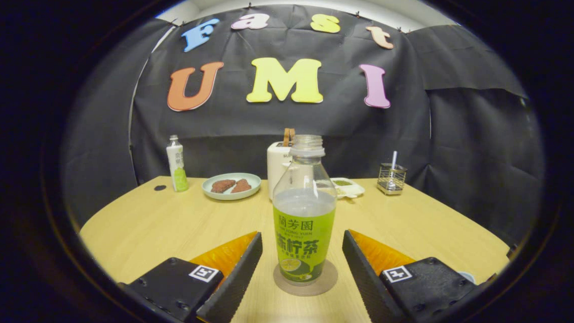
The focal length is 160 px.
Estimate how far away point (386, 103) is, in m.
0.66
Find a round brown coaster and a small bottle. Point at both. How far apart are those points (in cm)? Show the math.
Round brown coaster: pixel (324, 283), depth: about 16.8 cm
Small bottle: pixel (303, 190), depth: about 13.2 cm
Offset across the image: about 16.4 cm
Depth offset = 16.8 - 13.2 = 3.6 cm
Straight-line distance = sqrt(offset across the image^2 + depth offset^2) = sqrt(16.4^2 + 3.6^2) = 16.8 cm
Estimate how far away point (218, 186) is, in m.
0.45
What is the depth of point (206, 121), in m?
0.58
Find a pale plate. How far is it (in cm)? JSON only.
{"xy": [236, 176], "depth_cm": 55.7}
